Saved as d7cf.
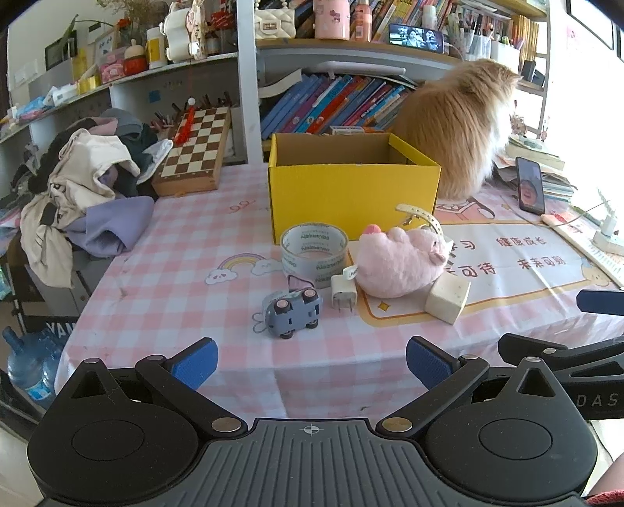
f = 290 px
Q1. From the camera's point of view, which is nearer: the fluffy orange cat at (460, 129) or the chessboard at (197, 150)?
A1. fluffy orange cat

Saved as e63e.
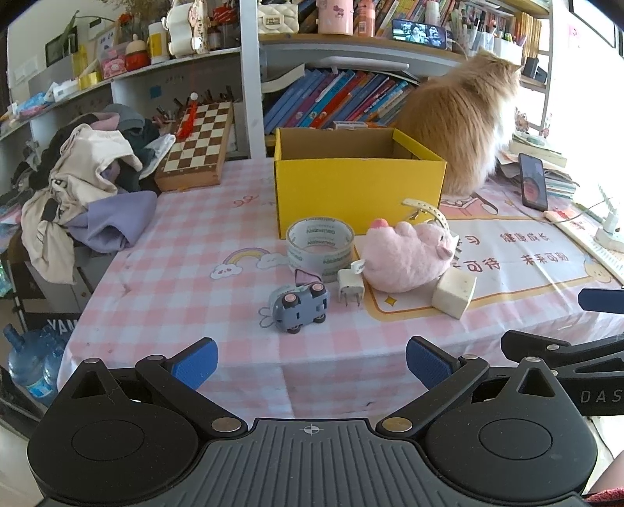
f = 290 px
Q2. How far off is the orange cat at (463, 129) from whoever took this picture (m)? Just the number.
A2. 0.493

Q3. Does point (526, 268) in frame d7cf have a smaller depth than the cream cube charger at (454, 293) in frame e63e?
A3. Nope

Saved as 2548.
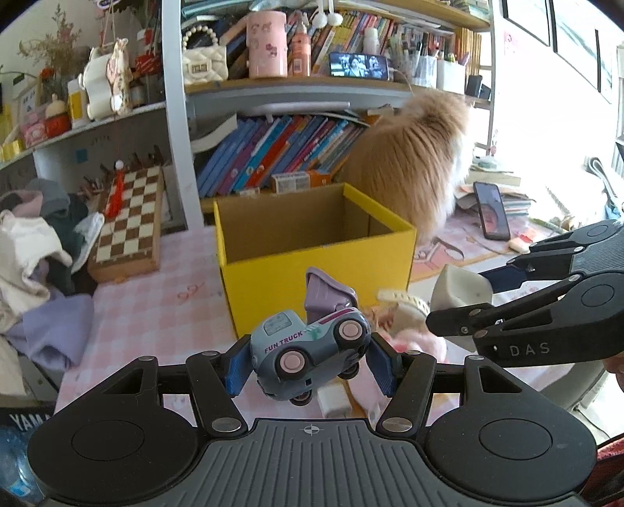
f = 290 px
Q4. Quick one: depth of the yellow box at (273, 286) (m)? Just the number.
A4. 0.317

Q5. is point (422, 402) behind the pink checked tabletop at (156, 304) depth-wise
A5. Nope

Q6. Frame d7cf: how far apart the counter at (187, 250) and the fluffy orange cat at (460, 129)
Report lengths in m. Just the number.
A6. 0.569

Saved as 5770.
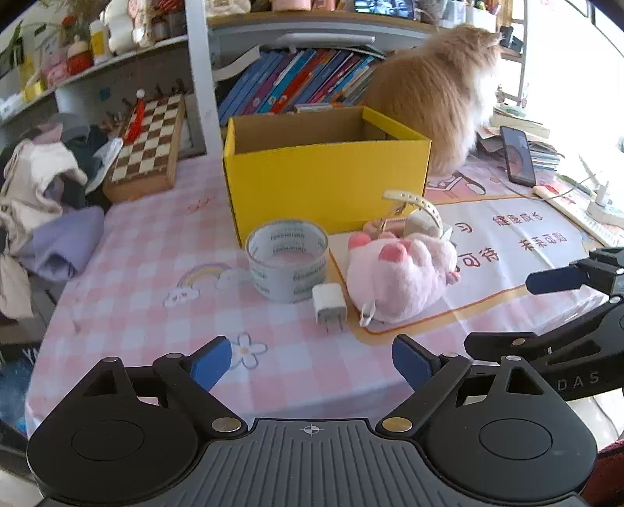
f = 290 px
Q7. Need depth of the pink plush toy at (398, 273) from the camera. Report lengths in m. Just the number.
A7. 0.219

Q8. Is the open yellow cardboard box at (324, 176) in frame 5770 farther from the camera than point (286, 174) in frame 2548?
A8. Nope

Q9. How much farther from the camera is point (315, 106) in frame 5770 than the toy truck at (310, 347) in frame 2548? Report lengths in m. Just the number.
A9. 0.525

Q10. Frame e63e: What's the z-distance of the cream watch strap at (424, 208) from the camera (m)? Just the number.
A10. 0.319

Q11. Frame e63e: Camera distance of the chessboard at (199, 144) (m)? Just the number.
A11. 0.586

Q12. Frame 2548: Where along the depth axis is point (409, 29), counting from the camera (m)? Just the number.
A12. 0.591

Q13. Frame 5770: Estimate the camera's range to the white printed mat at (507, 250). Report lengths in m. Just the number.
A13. 0.338

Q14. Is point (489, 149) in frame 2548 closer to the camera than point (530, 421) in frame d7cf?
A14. Nope

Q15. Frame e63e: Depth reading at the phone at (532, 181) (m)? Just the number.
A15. 0.549

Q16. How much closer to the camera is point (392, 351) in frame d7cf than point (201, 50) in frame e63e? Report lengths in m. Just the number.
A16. 0.242

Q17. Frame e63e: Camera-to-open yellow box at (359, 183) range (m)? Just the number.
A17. 0.373

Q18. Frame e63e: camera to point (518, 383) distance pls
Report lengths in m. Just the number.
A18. 0.066

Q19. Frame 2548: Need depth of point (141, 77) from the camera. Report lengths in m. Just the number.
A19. 0.504

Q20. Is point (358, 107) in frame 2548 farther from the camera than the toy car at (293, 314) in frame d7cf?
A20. Yep

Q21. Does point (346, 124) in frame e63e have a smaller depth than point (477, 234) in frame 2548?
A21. Nope

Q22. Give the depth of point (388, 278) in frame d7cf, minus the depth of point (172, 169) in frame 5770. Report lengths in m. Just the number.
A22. -0.201

